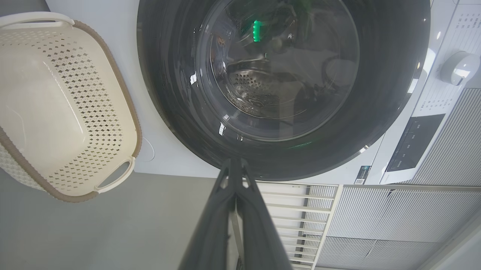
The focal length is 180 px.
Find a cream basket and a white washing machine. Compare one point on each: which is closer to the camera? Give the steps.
Cream basket: at (70, 137), depth ≈ 41.6 cm
White washing machine: at (383, 76), depth ≈ 28.7 cm
Compare the depths: 28.7 < 41.6
Closer to the camera: white washing machine
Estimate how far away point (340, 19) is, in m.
0.287
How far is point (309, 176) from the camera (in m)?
0.383
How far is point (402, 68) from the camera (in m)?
0.267
